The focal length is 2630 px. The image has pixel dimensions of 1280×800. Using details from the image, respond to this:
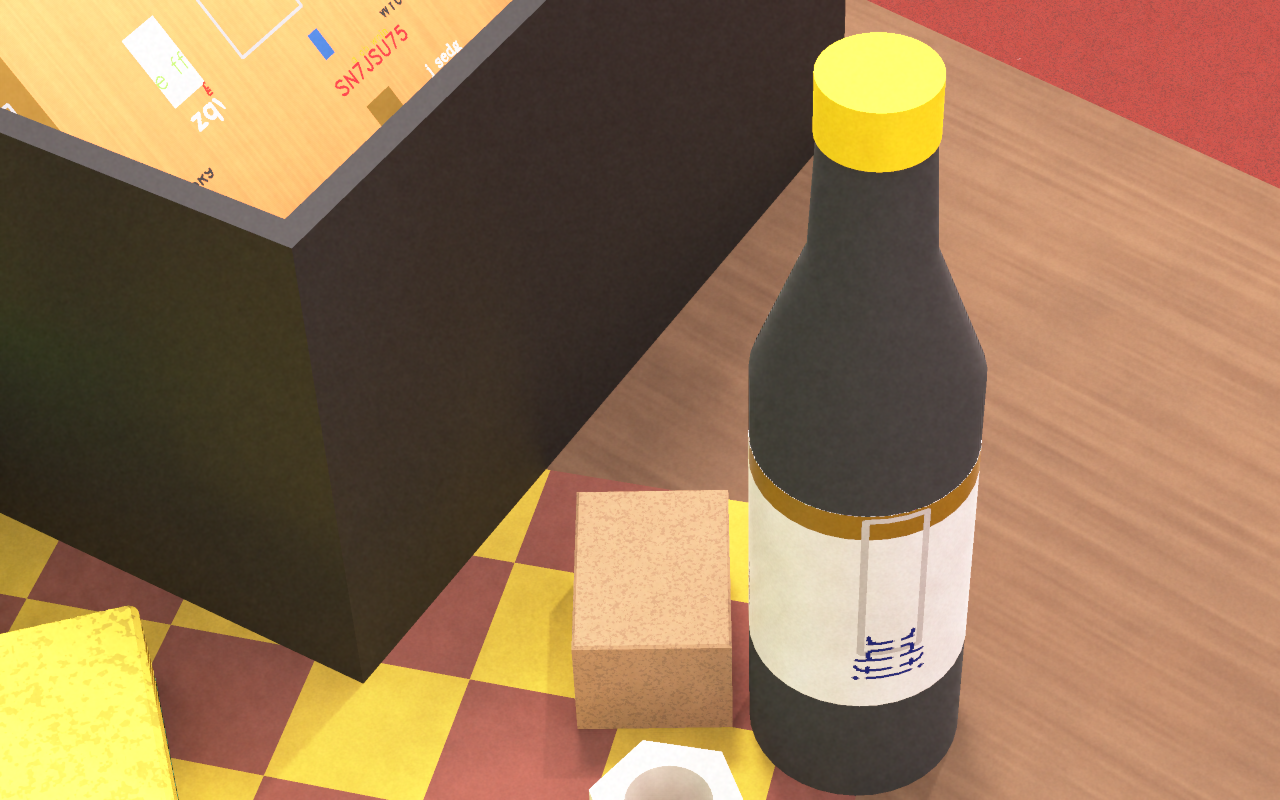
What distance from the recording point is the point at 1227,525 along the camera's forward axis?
0.81 meters

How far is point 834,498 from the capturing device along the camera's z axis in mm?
655

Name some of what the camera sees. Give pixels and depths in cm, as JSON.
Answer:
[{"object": "bottle", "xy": [864, 445], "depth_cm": 64.1}]

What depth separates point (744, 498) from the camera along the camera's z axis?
2.695ft

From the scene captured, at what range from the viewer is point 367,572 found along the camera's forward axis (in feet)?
2.46

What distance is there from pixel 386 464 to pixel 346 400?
0.04 metres

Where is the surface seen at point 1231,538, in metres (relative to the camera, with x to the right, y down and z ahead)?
(0.180, 0.042, 0.803)

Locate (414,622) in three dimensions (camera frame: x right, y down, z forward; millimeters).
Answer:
(-68, 67, 788)

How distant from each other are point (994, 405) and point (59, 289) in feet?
0.99

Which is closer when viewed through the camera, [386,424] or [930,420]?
[930,420]

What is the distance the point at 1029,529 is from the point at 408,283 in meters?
0.22

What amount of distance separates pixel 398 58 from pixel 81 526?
18.2 centimetres

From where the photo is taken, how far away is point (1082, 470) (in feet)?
2.71

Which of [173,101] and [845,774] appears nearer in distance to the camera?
[845,774]

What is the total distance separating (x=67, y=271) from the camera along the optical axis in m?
0.71

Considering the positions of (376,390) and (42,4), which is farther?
(42,4)

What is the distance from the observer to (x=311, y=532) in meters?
0.73

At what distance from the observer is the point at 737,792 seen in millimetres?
715
